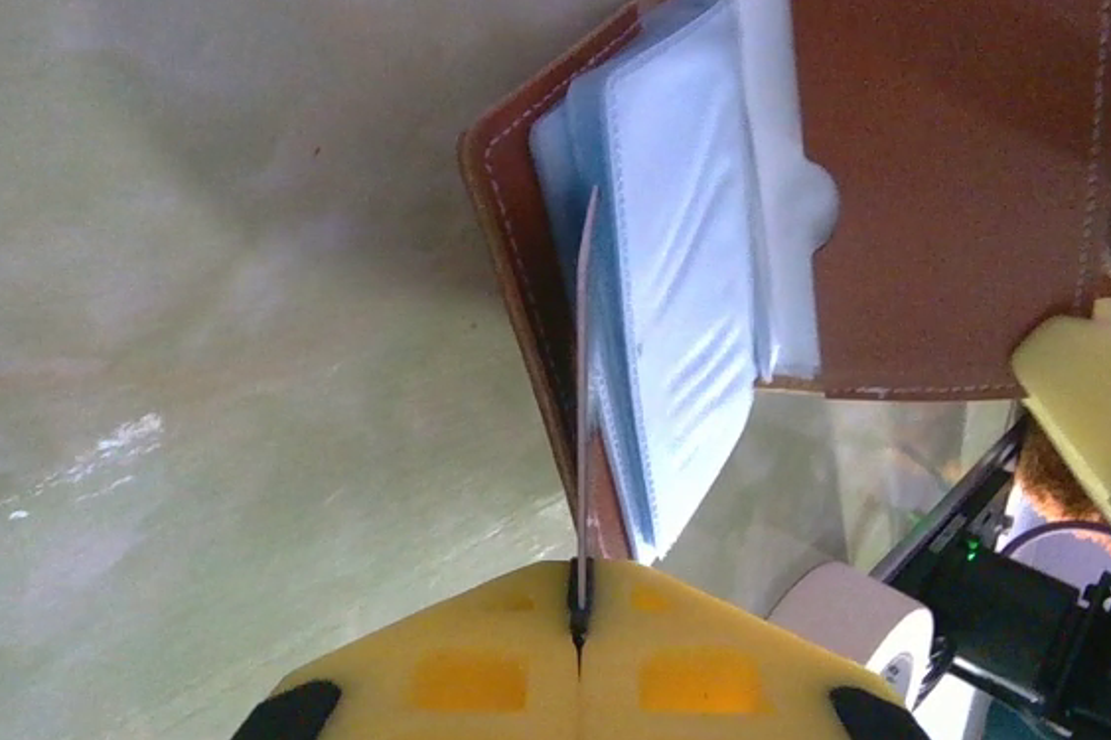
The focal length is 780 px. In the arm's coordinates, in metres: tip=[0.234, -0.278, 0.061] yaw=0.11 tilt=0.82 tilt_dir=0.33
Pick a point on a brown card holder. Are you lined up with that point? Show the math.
Brown card holder: pixel (960, 36)
Going straight down, the gripper lands at: (362, 418)
Gap right in the image ≈ 0.103 m
Gap up in the image ≈ 0.060 m
Image right, in the arm's axes = (cos(yaw), sin(yaw)) = (cos(0.11), sin(0.11)) = (0.994, 0.110)
Image up, in the arm's axes = (-sin(yaw), cos(yaw)) = (-0.110, 0.994)
Move = gap right · image right + gap up · image up = 0.103 · (0.994, 0.110) + 0.060 · (-0.110, 0.994) = (0.096, 0.071) m
Target = tip + move = (0.234, -0.278) + (0.096, 0.071) = (0.330, -0.207) m
Distance to move = √(0.096² + 0.071²) = 0.119 m
Lined up (within 0.02 m)? 0.119 ≥ 0.02, so no
